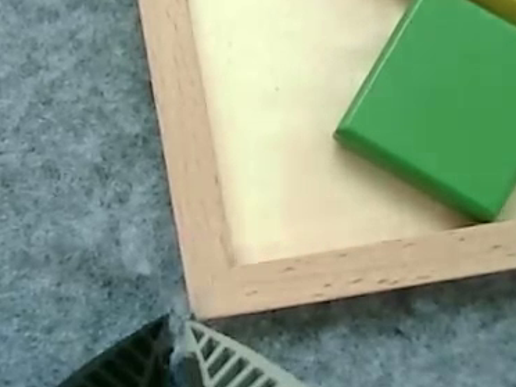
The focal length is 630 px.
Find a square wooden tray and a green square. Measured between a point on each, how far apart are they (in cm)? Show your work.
Square wooden tray: pixel (267, 20), depth ≈ 13.1 cm
Green square: pixel (458, 101), depth ≈ 11.8 cm
Difference across the image ≈ 4.0 cm
Depth difference = 13.1 − 11.8 = 1.3 cm
Total distance = √(difference across the image² + depth difference²) = √(4.0² + 1.3²) = 4.2 cm
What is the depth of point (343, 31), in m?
0.130
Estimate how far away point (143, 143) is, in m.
0.134
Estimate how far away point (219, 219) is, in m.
0.125
